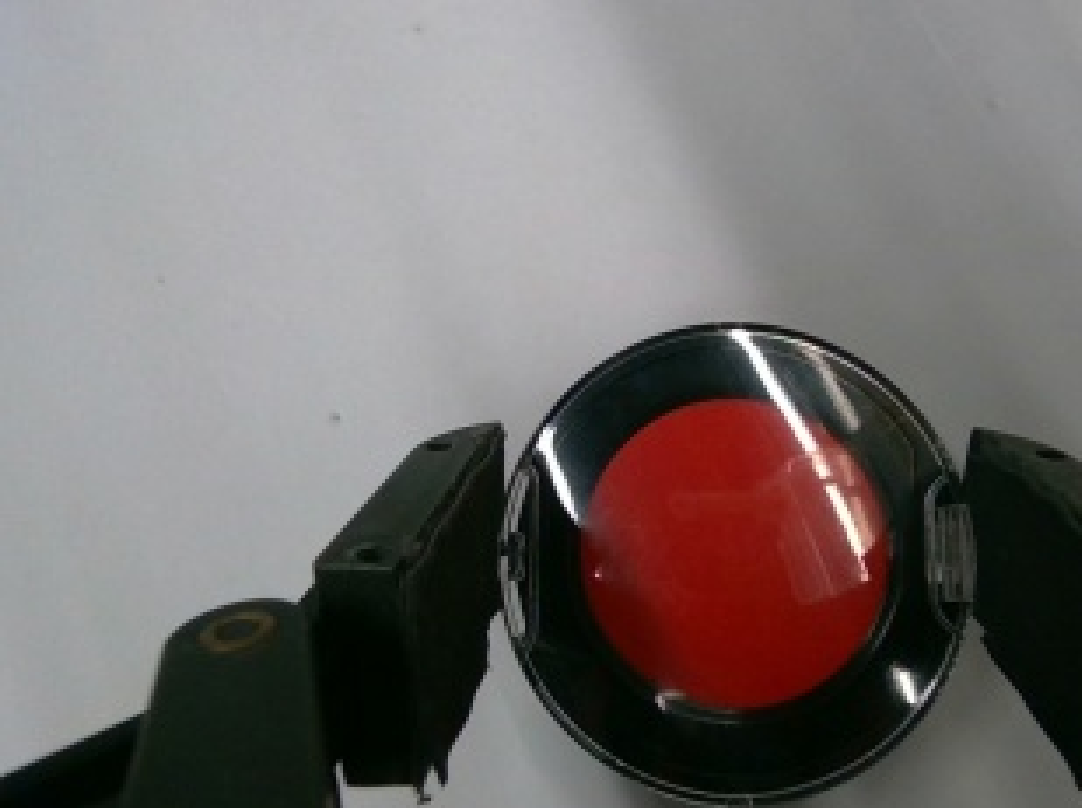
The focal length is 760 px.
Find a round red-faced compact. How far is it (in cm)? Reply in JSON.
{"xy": [737, 550], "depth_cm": 8.4}
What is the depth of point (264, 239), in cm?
13.3
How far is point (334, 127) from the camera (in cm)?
13.7
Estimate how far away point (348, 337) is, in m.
0.130
